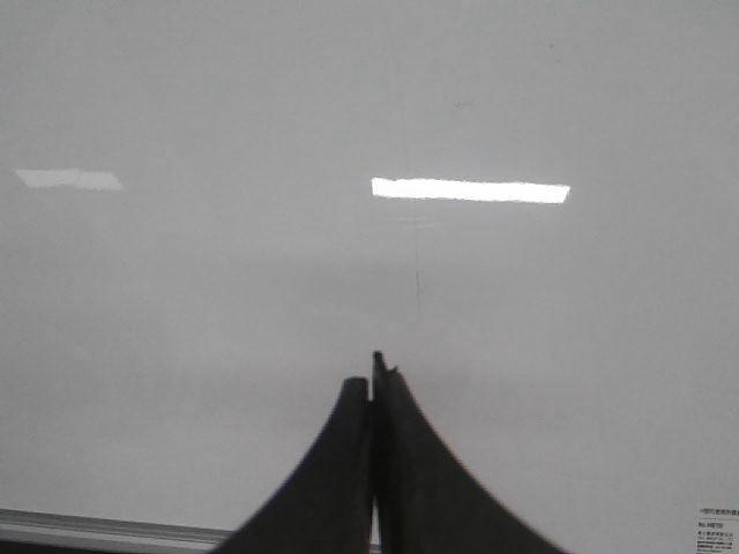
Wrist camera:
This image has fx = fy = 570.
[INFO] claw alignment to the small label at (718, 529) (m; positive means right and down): 0.187, 0.172
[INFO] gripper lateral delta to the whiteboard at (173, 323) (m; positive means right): -0.114
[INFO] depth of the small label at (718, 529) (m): 0.309
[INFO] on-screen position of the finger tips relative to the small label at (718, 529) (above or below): above
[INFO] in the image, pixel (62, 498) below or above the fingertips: below
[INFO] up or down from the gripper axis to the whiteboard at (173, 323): down
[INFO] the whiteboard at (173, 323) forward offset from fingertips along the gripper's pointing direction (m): 0.195
